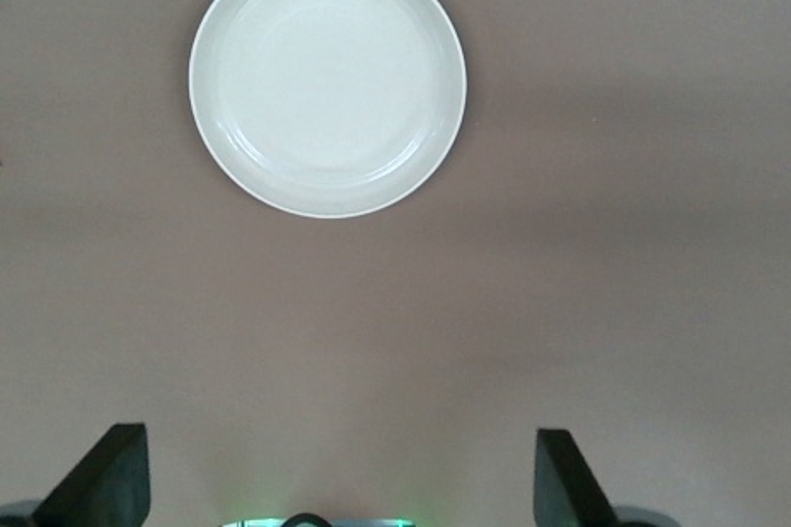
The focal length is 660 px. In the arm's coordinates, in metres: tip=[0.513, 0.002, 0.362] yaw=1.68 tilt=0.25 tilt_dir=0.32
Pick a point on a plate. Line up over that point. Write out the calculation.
Plate: at (328, 72)
Going straight down, the gripper lands at: (345, 113)
Gap right in the image: about -0.013 m
Gap up in the image: about 0.031 m
Image right, in the arm's axes = (cos(yaw), sin(yaw)) = (cos(1.68), sin(1.68)) = (-0.109, 0.994)
Image up, in the arm's axes = (-sin(yaw), cos(yaw)) = (-0.994, -0.109)
Move = gap right * image right + gap up * image up = -0.013 * (-0.109, 0.994) + 0.031 * (-0.994, -0.109) = (-0.029, -0.016) m
Target = tip + move = (0.513, 0.002) + (-0.029, -0.016) = (0.484, -0.014) m
Distance to move = sqrt((-0.029)^2 + (-0.016)^2) = 0.033 m
Lined up before moving (within 0.02 m)? 0.033 >= 0.02, so no
